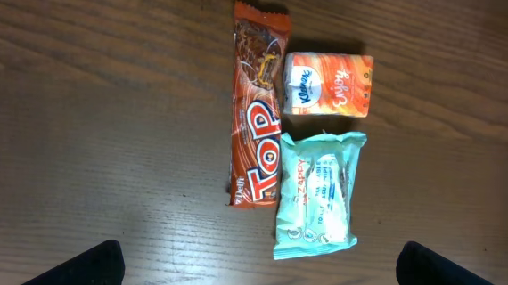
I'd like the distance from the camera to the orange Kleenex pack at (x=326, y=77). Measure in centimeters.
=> I'd estimate 24.3 cm.
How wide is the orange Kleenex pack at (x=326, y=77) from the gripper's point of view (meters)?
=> Close to 0.050 m.
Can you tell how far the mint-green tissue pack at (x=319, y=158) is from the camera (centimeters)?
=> 25.5 cm.
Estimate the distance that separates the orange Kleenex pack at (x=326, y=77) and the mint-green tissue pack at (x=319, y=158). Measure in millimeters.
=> Looks like 69 mm.
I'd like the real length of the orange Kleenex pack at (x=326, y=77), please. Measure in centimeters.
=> Roughly 7.5 cm at its longest.
